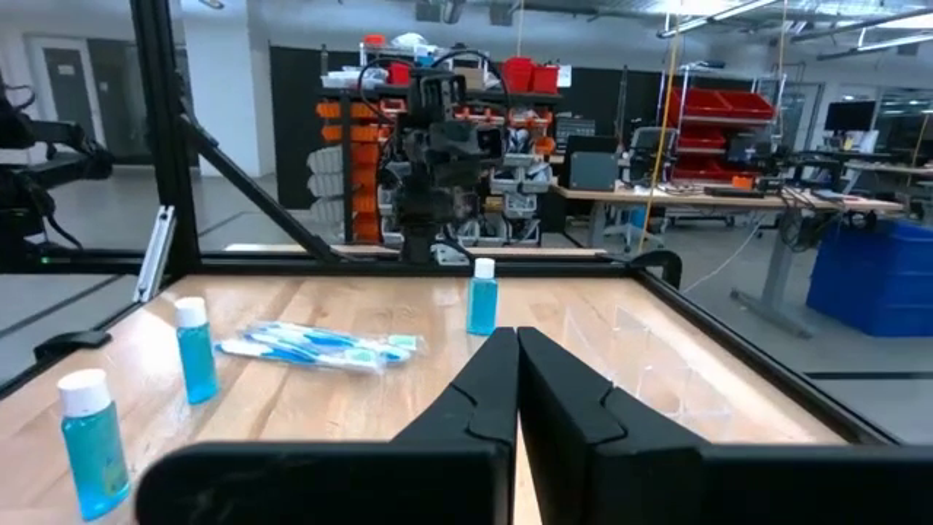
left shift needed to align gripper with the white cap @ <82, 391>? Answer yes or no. Yes.
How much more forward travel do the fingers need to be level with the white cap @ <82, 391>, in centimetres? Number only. 14.2
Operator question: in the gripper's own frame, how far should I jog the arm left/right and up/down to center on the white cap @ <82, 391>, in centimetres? left 24.7, down 11.6
